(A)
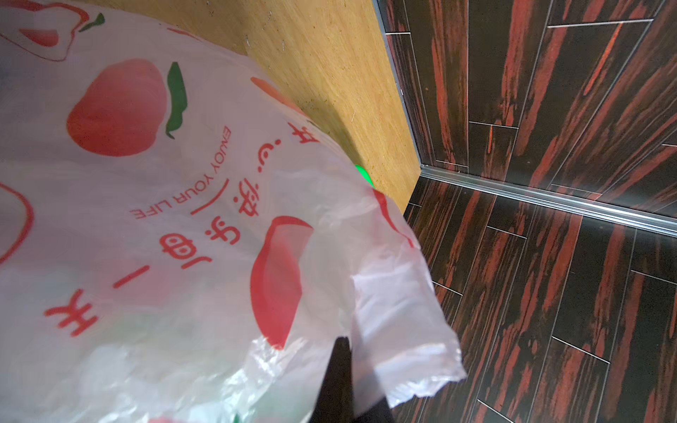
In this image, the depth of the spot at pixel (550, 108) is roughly 47 centimetres.
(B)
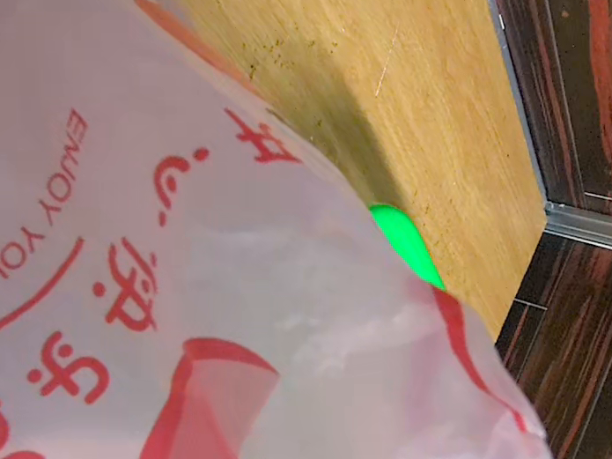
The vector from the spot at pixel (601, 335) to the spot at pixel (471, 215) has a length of 30 centimetres.
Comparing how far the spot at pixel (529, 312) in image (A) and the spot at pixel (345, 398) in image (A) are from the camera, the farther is the spot at pixel (529, 312) in image (A).
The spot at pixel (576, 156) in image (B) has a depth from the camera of 76 centimetres.
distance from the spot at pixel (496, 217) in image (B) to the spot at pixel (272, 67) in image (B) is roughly 42 centimetres
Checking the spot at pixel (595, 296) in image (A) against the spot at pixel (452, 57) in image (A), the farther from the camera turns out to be the spot at pixel (595, 296) in image (A).
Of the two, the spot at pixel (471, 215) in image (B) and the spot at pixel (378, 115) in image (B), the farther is the spot at pixel (471, 215) in image (B).
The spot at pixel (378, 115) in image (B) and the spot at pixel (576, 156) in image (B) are 40 centimetres apart.
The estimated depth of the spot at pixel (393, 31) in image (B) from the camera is 48 centimetres.
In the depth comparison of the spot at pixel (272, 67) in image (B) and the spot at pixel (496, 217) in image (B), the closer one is the spot at pixel (272, 67) in image (B).
